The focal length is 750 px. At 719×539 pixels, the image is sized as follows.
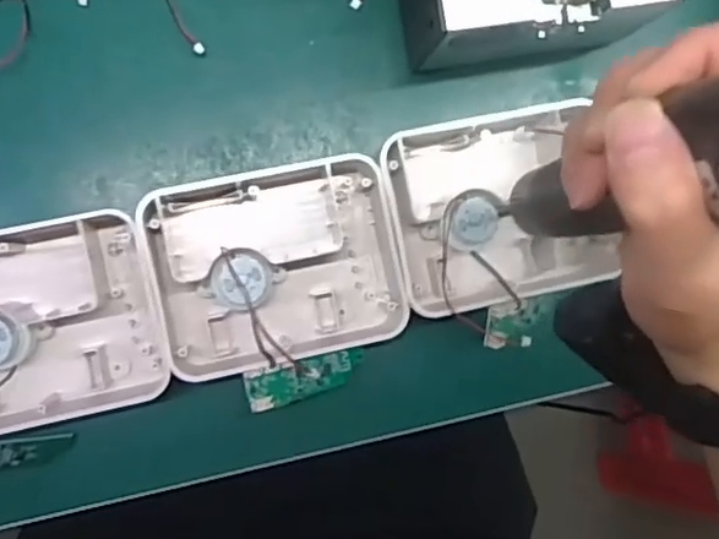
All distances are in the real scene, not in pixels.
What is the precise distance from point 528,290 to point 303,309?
0.410 feet

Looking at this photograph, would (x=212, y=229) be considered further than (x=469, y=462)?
No

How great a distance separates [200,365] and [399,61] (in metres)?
0.207

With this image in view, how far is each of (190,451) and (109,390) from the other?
85 millimetres

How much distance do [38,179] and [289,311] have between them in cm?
15.9

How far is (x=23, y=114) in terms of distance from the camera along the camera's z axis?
0.413 metres

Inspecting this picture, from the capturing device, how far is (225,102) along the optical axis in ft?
1.386

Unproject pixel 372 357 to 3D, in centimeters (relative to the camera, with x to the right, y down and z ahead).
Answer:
(0.9, 6.0, 51.2)

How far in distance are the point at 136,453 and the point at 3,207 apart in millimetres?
162

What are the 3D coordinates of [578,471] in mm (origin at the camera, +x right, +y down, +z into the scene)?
(350, 322, 1200)

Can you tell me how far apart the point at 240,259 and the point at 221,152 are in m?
0.074

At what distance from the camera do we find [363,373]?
51.2cm

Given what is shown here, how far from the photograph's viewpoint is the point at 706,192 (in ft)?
0.676

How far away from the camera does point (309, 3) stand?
0.428 metres

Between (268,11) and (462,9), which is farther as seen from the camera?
(268,11)

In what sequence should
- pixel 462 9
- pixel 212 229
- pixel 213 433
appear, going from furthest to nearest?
pixel 213 433
pixel 212 229
pixel 462 9

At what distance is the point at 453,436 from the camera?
1.701 feet

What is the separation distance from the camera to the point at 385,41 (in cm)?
43.6

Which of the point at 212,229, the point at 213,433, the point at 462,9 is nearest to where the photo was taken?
the point at 462,9

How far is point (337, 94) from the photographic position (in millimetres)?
436

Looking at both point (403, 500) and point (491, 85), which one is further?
point (403, 500)

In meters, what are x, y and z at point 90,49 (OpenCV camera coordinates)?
(-0.148, -0.121, 0.412)

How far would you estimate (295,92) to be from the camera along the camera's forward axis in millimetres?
432
